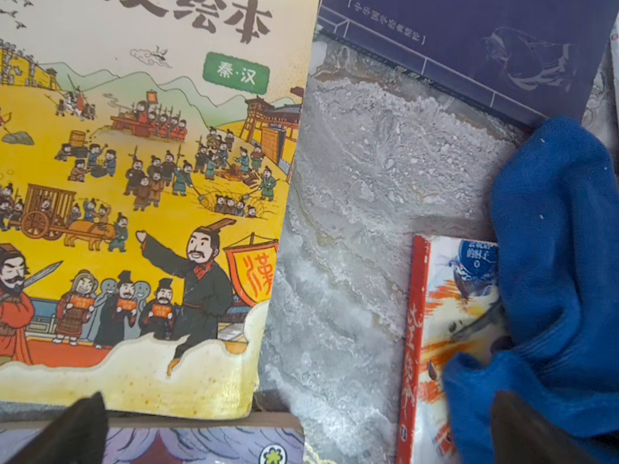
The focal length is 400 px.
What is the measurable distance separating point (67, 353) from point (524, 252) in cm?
22.9

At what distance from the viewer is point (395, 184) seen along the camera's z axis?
0.730ft

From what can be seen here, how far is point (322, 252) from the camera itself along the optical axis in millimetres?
211

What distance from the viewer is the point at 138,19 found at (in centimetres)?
17.0

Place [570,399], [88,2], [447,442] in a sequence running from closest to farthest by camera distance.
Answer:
[88,2] < [570,399] < [447,442]

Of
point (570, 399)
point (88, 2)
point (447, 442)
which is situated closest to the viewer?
point (88, 2)

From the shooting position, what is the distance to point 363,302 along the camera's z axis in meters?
0.22

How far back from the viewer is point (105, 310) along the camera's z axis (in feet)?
0.56

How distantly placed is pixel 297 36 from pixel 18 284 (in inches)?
6.35

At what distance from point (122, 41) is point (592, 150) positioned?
10.29 inches

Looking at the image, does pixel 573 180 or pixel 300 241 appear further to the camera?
pixel 573 180

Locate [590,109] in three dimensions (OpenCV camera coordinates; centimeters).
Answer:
(19.1, -7.9, 27.1)

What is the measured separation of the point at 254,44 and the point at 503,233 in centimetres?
16.7

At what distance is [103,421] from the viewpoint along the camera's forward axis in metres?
0.10

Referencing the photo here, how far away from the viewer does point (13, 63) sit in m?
0.16

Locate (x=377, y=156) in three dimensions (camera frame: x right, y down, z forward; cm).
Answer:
(3.7, -3.9, 21.8)

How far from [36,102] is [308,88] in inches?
4.86

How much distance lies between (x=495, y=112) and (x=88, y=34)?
22.1 centimetres

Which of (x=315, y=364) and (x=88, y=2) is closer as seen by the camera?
(x=88, y=2)

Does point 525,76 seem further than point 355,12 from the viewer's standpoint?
Yes

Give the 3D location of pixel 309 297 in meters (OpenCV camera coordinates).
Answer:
(0.000, 0.031, 0.210)

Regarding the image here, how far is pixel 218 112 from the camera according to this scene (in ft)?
0.60

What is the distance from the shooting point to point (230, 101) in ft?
0.60
